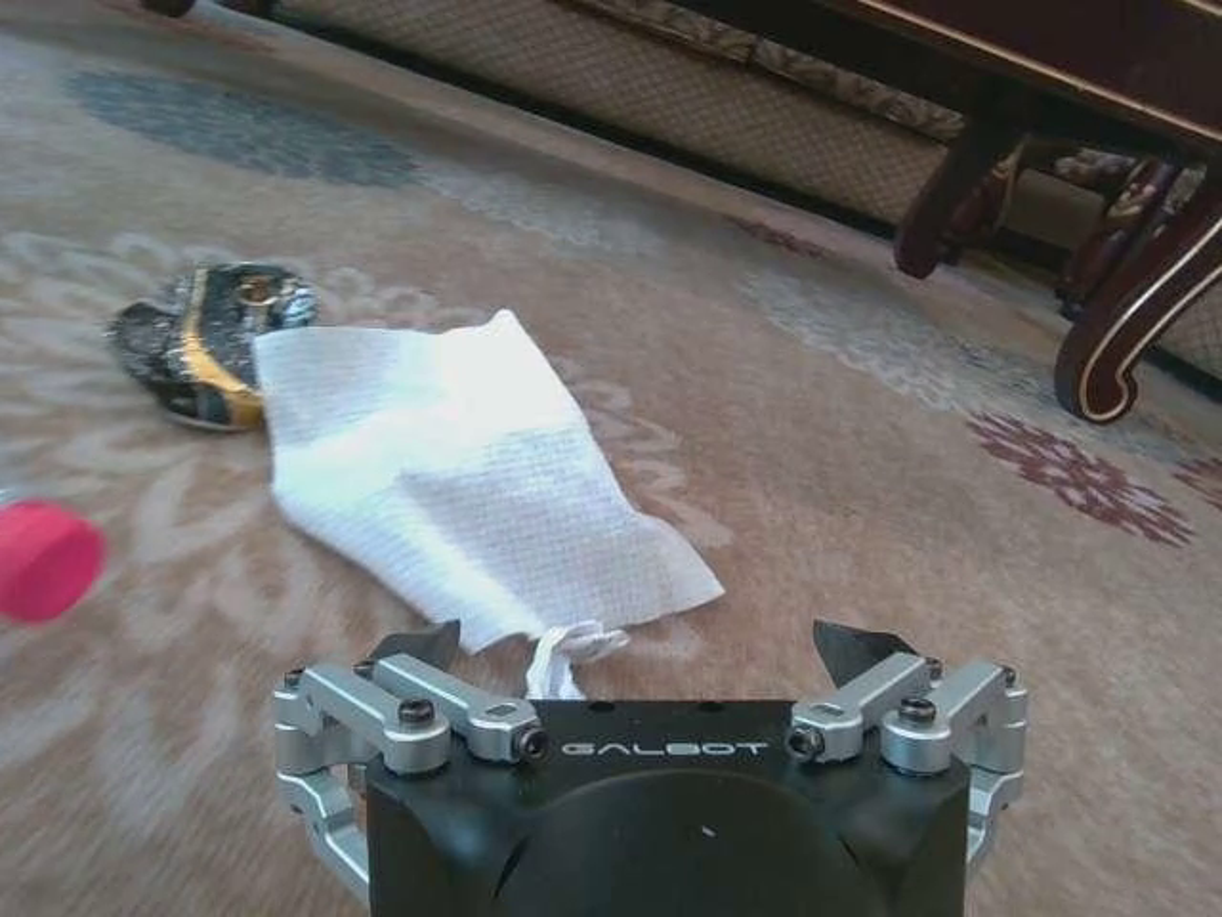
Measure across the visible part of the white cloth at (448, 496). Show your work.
Physical span ≈ 11.2 cm
Endpoints: (361, 564), (574, 399)
Span in pixels = √((574 − 361)² + (564 − 399)²) = 269 px
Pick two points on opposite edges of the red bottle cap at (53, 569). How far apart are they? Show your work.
Physical span ≈ 3.2 cm
Endpoints: (53, 503), (53, 618)
Span in pixels = 618 − 503 = 115 px
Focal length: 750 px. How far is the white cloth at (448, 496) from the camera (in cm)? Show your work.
Depth = focal length × physical span / span in pixels = 750 × 11.2 / 269 = 31.2 cm
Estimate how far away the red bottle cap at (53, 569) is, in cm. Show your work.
Depth = focal length × physical span / span in pixels = 750 × 3.2 / 115 = 20.9 cm
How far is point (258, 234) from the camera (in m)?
0.563
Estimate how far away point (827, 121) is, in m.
1.763
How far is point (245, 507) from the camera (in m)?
0.299
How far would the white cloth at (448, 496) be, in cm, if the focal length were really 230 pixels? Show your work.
Depth = focal length × physical span / span in pixels = 230 × 11.2 / 269 = 9.6 cm
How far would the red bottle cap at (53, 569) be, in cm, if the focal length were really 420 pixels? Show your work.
Depth = focal length × physical span / span in pixels = 420 × 3.2 / 115 = 11.7 cm
